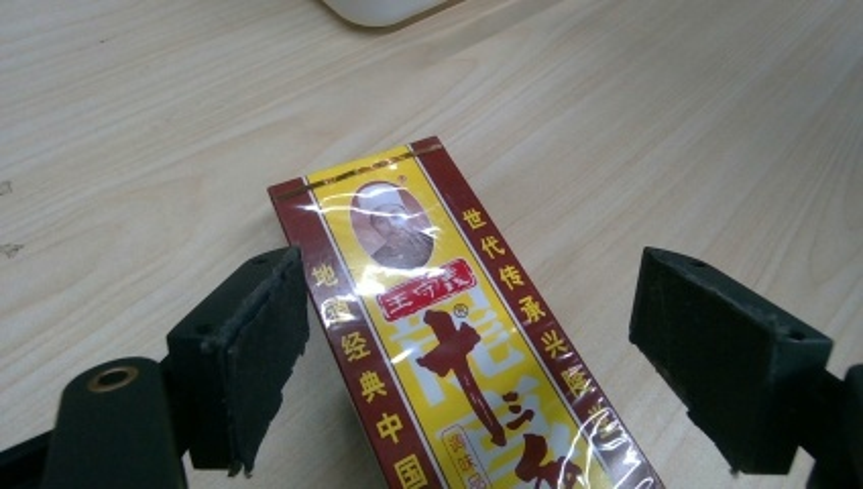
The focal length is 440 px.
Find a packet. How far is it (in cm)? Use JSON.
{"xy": [483, 408], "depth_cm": 10.9}
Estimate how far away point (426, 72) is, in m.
0.204
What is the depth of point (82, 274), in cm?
14.0
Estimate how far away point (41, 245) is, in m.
0.144
